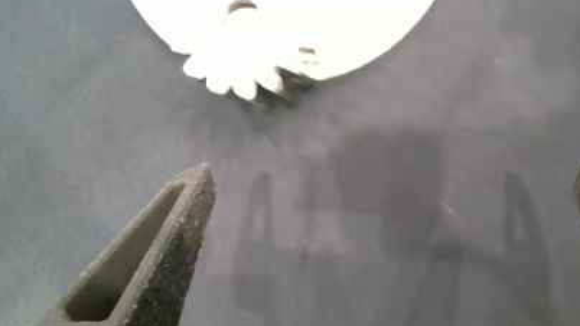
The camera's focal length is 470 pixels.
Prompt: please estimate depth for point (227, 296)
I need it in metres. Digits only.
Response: 0.203

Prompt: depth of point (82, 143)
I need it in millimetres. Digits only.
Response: 217

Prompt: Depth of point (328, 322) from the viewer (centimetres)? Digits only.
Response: 19.4

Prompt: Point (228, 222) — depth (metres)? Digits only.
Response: 0.203

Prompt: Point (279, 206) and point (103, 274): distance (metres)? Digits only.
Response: 0.111

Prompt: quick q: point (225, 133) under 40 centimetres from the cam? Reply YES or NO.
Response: YES

